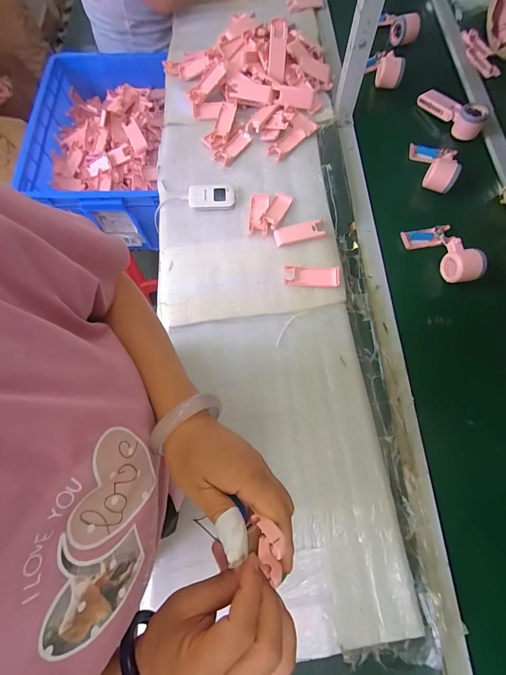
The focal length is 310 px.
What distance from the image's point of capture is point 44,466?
188 mm

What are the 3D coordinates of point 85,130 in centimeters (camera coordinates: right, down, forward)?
(-45.6, -56.2, 85.0)

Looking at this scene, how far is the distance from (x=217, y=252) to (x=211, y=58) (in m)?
0.53

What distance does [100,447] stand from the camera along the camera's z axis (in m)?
0.22

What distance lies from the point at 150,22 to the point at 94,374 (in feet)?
4.00

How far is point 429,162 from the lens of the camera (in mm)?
693

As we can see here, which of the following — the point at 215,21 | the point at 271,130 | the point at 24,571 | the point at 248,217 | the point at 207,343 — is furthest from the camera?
the point at 215,21

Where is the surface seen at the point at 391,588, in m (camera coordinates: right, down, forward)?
(0.194, 0.350, 0.436)

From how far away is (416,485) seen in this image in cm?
49.1

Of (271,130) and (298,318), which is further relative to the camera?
(271,130)

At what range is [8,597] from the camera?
0.17 meters

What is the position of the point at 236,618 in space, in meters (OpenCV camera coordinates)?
(-0.010, 0.176, 0.196)

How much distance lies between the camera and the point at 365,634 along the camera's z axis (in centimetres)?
42.0

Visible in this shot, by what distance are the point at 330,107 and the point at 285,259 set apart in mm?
438

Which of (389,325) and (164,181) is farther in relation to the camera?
(164,181)

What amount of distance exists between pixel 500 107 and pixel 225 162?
851 mm

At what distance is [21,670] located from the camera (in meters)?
0.17

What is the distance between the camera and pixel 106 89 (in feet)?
3.17

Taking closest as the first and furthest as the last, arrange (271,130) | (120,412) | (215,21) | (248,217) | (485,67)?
1. (120,412)
2. (248,217)
3. (271,130)
4. (485,67)
5. (215,21)

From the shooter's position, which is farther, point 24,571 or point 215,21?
point 215,21

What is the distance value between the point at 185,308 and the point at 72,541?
16.77 inches

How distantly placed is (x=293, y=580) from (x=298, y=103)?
3.096 feet

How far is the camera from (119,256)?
285 millimetres
